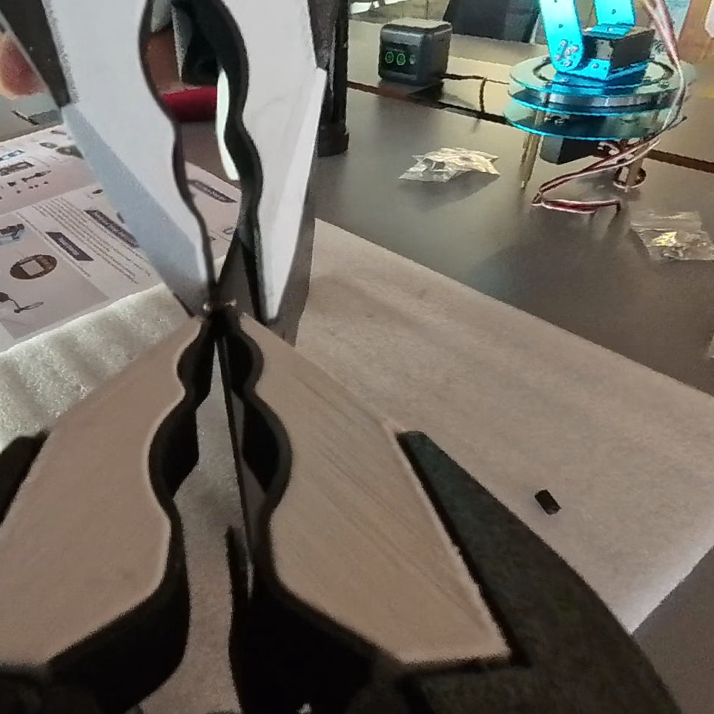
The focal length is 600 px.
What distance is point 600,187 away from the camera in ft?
1.69

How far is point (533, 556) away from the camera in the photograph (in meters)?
0.08

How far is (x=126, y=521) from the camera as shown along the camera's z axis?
0.243 ft

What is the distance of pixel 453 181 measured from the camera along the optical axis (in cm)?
53.0

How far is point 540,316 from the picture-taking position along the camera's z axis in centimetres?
37.2

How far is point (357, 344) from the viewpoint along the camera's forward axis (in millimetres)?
344

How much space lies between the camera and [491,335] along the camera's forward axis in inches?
13.97

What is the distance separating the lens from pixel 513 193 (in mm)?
510
